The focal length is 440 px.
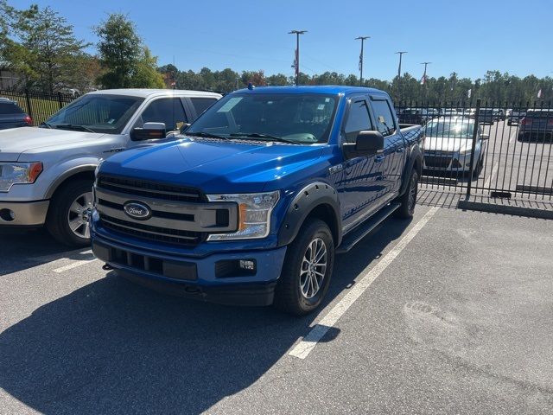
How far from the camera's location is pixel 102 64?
2583cm

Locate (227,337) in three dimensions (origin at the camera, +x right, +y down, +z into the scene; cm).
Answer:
(-39, 105, 353)

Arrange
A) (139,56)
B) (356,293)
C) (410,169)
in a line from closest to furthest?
(356,293), (410,169), (139,56)

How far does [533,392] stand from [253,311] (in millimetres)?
2212

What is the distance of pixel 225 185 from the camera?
3117 millimetres

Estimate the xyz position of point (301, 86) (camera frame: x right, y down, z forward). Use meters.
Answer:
(0.30, -1.41, 5.07)

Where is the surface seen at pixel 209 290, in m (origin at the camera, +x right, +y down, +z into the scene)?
(-0.48, 0.60, 3.16)

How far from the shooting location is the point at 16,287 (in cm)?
437

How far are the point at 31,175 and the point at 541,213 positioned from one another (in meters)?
7.83

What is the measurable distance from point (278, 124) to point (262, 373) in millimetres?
2391

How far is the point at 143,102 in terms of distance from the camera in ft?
19.9

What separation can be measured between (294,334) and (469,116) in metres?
7.58

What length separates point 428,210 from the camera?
801 centimetres

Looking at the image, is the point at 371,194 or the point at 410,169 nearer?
the point at 371,194

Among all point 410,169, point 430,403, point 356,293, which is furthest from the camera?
point 410,169

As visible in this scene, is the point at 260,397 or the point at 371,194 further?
the point at 371,194

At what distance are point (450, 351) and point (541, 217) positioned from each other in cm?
537

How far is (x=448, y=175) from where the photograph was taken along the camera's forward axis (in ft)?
35.1

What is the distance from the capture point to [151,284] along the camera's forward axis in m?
3.33

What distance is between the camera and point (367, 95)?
5.33 m

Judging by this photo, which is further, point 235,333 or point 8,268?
point 8,268

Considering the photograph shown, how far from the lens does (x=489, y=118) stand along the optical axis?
401 inches

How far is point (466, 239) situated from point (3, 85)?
37.0 metres
